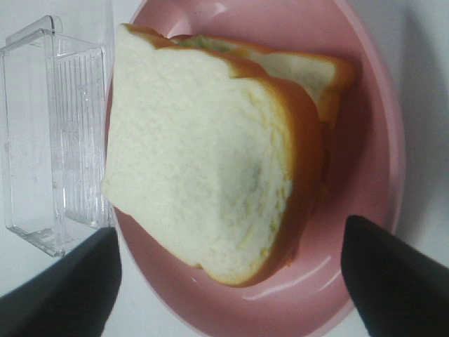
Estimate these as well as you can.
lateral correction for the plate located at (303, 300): right
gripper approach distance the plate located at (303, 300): 4.1 cm
